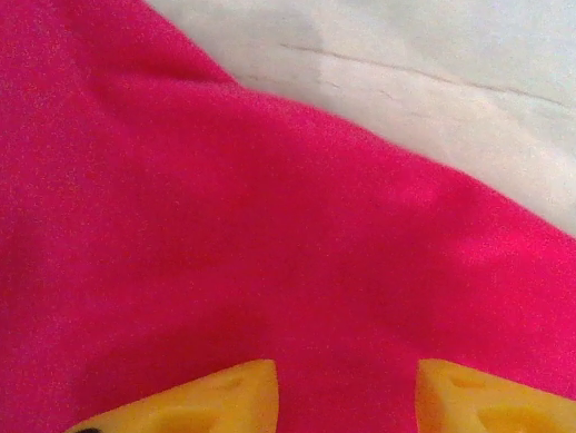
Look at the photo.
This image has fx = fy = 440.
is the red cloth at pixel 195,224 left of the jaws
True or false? true
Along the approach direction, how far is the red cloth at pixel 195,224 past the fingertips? 0.012 m in the pointing direction.
